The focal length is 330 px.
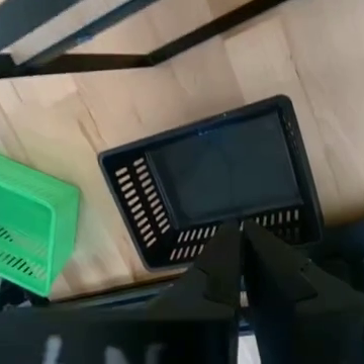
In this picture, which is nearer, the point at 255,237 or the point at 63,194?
the point at 255,237

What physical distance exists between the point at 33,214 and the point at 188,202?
0.187 m

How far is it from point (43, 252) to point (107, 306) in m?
0.095

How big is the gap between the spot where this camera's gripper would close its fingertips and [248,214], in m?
0.192

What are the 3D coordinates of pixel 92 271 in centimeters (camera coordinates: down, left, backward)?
(10.5, 10.4, -39.4)

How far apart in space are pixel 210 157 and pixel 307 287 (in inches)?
9.18

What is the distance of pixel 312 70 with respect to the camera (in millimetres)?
239

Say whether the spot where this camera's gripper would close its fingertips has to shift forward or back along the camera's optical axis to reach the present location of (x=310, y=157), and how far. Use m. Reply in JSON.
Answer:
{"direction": "forward", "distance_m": 0.154}

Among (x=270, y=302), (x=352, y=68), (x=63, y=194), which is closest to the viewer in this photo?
(x=270, y=302)

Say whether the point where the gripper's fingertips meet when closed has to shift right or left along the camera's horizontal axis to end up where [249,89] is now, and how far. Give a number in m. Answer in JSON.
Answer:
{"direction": "right", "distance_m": 0.034}

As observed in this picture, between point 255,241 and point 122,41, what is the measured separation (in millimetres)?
250

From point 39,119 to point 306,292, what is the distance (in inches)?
13.49

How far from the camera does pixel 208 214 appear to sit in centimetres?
31.0

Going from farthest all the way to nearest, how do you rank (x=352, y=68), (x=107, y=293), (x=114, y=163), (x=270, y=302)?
(x=107, y=293), (x=114, y=163), (x=352, y=68), (x=270, y=302)

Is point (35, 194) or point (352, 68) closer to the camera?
point (352, 68)

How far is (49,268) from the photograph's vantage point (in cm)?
33.0

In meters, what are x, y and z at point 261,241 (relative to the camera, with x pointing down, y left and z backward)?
(0.016, -0.021, -0.086)

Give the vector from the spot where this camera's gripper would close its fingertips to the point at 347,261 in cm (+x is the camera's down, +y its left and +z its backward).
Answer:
(4.5, -11.1, -14.2)

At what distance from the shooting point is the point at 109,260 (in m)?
0.378

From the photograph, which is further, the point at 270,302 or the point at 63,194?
the point at 63,194

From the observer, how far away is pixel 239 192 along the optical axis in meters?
0.291

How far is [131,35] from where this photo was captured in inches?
11.07

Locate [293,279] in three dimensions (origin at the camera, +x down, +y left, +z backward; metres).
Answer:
(0.020, -0.023, -0.064)

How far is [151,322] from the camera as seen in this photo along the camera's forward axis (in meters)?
0.034

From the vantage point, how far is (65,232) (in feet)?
1.120

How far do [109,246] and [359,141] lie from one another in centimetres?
27.2

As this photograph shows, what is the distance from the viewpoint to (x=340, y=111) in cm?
24.2
